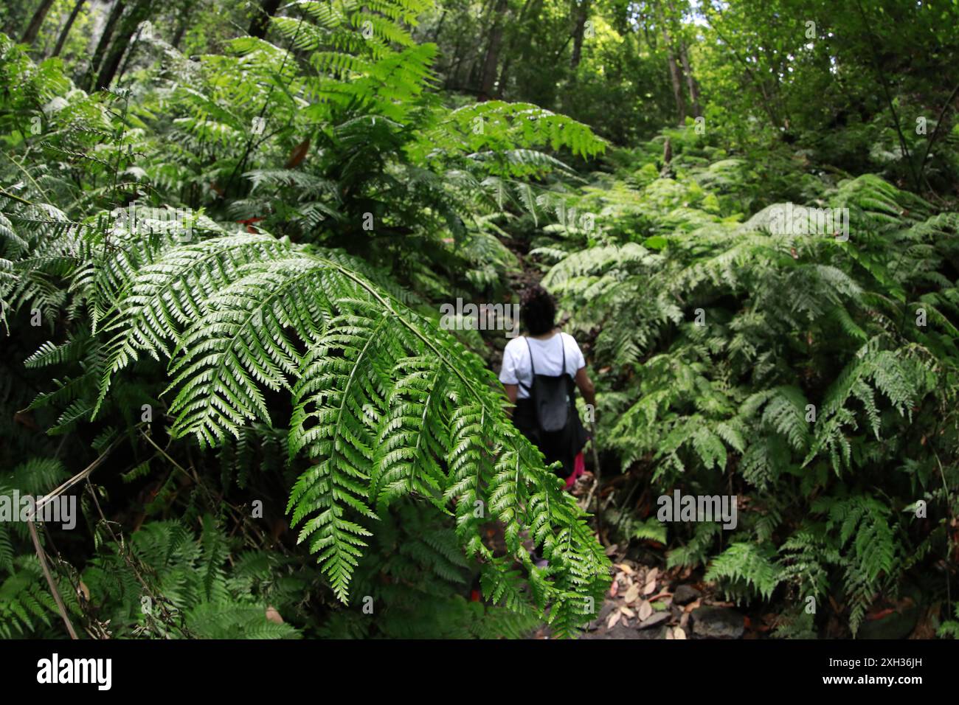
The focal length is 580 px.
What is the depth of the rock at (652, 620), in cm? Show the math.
Edges: (638, 629), (670, 612)
Actual span ≈ 24.2 cm
Span in the image = sqrt((670 - 638)^2 + (629 - 612)^2) = 36 px
Depth = focal length * actual span / span in the image = 580 * 24.2 / 36 = 389.9 cm
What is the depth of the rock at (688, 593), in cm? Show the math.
Edges: (672, 595), (700, 595)
Actual span ≈ 19.6 cm
Span in the image = 700 - 672 = 28 px
Depth = focal length * actual span / span in the image = 580 * 19.6 / 28 = 406.0 cm
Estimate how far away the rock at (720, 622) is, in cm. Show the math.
Edges: (690, 622), (744, 622)
Actual span ≈ 34.8 cm
Span in the image = 744 - 690 = 54 px
Depth = focal length * actual span / span in the image = 580 * 34.8 / 54 = 373.8 cm
